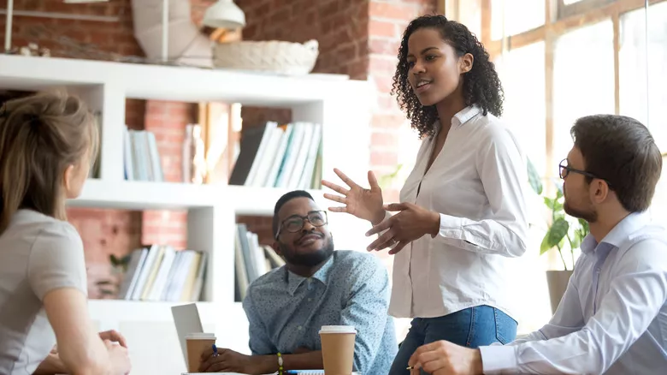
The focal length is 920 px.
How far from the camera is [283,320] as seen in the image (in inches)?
116

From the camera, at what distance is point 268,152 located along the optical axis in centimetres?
408

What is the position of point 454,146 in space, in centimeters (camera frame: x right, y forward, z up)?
(30, 230, 10)

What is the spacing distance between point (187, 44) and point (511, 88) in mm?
2457

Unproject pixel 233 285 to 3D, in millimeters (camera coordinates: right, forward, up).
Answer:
(-428, 3959, -421)

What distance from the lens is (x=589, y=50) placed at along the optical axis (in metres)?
3.46

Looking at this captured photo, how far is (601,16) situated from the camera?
341 centimetres

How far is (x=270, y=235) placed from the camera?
5.04 metres

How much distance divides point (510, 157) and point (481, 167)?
71mm

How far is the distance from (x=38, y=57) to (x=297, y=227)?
1.47m

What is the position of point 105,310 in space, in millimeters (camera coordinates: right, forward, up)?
(-924, 3734, -497)

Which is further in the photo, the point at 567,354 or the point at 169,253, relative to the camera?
the point at 169,253

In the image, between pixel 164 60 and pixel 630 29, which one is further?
pixel 164 60

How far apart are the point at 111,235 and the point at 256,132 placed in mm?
2584

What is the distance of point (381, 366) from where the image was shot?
2.87 metres

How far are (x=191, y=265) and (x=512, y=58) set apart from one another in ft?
5.38

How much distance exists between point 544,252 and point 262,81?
59.2 inches

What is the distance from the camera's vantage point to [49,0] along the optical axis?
6.05 m

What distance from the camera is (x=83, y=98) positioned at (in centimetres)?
402

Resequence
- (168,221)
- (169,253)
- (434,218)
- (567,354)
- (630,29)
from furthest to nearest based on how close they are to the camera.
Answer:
(168,221) > (169,253) > (630,29) > (434,218) > (567,354)

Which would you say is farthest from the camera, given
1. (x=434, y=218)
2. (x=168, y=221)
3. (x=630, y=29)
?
(x=168, y=221)

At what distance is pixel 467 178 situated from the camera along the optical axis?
2238mm
